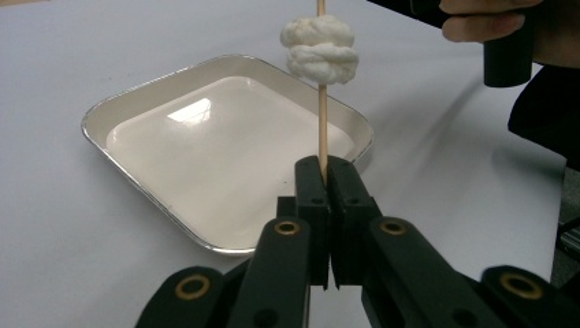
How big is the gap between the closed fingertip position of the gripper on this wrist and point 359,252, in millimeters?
42

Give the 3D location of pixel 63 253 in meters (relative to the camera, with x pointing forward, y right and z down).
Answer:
(0.142, -0.109, 0.043)

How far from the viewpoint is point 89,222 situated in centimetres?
15.4

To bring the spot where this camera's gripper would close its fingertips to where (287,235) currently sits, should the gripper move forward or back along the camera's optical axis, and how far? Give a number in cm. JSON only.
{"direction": "back", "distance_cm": 4.6}

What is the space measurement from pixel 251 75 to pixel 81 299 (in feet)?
0.665

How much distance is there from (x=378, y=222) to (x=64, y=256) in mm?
149

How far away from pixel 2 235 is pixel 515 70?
0.303m

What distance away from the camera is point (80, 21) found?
30.3 centimetres

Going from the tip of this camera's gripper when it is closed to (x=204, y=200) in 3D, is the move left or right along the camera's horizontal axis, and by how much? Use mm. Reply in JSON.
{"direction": "left", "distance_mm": 59}

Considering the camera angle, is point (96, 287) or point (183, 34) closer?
point (96, 287)

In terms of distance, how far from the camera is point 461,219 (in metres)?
0.192

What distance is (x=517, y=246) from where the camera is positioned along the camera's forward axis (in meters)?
0.182

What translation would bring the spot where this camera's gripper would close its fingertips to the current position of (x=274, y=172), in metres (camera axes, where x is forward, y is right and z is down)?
(0.080, -0.020, -0.002)

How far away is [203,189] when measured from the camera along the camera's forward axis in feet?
0.580

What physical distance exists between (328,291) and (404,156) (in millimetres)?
127

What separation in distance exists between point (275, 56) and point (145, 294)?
25.2 centimetres

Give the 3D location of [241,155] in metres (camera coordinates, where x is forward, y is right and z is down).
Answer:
(0.200, -0.033, -0.006)

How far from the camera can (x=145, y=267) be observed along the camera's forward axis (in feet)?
0.468

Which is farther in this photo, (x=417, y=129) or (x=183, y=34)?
(x=183, y=34)

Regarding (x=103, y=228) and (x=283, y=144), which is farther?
(x=283, y=144)

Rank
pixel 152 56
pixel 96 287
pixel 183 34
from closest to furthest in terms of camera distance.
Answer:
pixel 96 287 < pixel 152 56 < pixel 183 34

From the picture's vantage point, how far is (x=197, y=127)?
0.213 meters

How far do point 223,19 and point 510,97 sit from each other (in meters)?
0.339

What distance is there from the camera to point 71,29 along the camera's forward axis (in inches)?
11.37

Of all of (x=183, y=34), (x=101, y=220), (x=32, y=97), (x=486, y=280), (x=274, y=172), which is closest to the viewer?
(x=486, y=280)

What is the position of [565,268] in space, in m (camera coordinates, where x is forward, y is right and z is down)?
(0.869, 0.810, 0.308)

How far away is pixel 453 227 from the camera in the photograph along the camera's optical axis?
18.6cm
